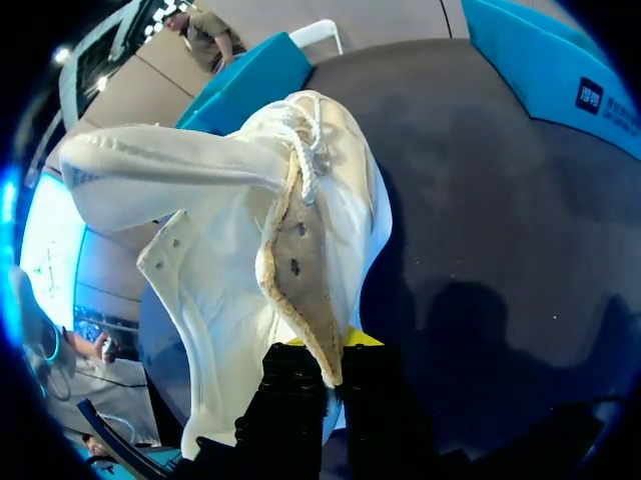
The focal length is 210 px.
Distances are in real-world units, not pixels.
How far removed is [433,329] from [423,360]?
28mm

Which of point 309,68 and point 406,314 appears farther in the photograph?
point 309,68

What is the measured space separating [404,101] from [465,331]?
11.56 inches

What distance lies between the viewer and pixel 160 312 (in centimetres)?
38.3

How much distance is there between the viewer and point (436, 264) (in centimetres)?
16.7

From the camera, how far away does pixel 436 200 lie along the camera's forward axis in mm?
183

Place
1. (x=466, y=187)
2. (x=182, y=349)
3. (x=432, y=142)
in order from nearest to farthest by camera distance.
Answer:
(x=466, y=187) < (x=432, y=142) < (x=182, y=349)

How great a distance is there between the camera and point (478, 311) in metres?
0.14

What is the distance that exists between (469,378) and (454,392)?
0.057 ft

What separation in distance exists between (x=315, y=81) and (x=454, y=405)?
57.3 centimetres

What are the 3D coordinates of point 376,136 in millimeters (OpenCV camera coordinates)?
(52, -139, 238)

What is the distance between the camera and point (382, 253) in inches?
7.59

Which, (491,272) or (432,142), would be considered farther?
(432,142)

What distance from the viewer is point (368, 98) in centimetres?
26.9

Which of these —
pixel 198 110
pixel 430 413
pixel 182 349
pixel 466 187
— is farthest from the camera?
pixel 182 349

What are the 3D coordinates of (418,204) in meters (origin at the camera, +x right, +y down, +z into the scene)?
(0.080, -0.040, 0.190)

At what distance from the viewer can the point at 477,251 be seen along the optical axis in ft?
0.50

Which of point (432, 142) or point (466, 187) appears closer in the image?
point (466, 187)

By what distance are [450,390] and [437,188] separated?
0.19m

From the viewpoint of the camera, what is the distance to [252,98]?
266mm

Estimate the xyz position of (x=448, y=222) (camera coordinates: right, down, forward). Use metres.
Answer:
(0.103, -0.022, 0.172)

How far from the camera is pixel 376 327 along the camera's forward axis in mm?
175

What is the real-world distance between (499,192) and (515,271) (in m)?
0.08
